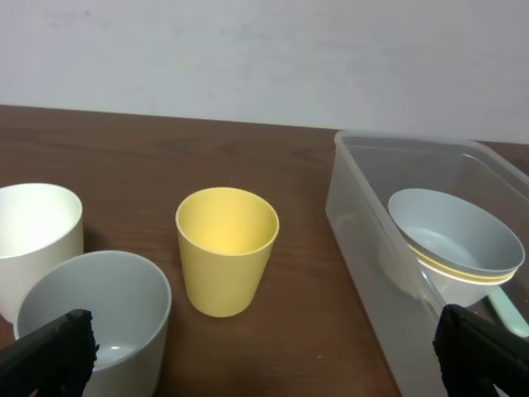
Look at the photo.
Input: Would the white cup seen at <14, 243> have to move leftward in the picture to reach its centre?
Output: no
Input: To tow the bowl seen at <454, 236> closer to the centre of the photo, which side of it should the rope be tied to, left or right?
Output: left
